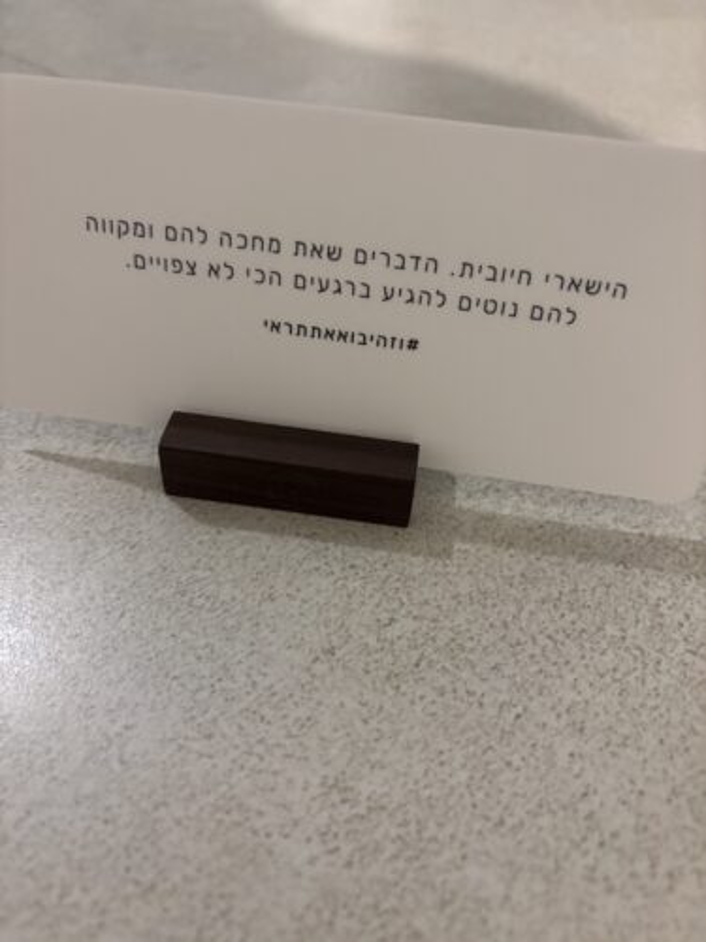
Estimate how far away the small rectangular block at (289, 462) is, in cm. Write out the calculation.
Edge pixels: (158, 451), (415, 487)
Real size ≈ 5.9 cm
Apparent size = sqrt((415 - 158)^2 + (487 - 451)^2) = 260 px
Focal length ≈ 710 px
Depth = focal length * real size / apparent size = 710 * 5.9 / 260 = 16.1 cm
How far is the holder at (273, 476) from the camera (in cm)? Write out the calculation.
Edge pixels: (158, 451), (415, 486)
Real size ≈ 5.9 cm
Apparent size = sqrt((415 - 158)^2 + (486 - 451)^2) = 259 px
Depth = focal length * real size / apparent size = 710 * 5.9 / 259 = 16.2 cm
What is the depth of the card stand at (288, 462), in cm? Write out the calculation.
Edge pixels: (158, 450), (415, 486)
Real size ≈ 5.9 cm
Apparent size = sqrt((415 - 158)^2 + (486 - 450)^2) = 260 px
Depth = focal length * real size / apparent size = 710 * 5.9 / 260 = 16.1 cm
